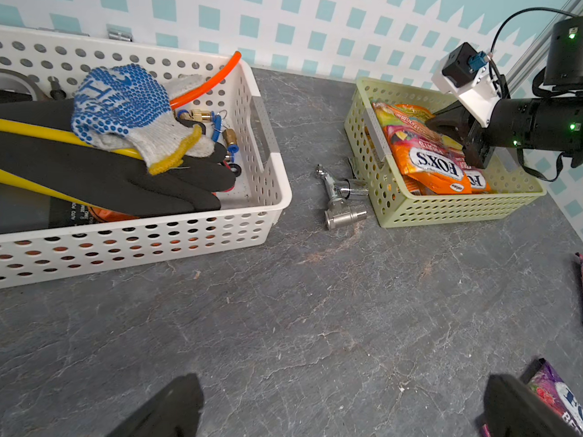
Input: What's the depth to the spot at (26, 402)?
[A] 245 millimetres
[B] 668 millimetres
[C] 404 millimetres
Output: A
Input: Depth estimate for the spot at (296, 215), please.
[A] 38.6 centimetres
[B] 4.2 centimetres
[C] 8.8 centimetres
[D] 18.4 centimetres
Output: A
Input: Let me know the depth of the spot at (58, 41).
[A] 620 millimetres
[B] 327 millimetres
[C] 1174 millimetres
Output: B
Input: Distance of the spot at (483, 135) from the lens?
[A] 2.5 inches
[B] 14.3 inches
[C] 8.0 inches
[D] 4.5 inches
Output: B
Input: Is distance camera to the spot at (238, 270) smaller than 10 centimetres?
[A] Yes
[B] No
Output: B
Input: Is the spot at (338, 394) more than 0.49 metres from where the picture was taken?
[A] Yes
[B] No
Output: B
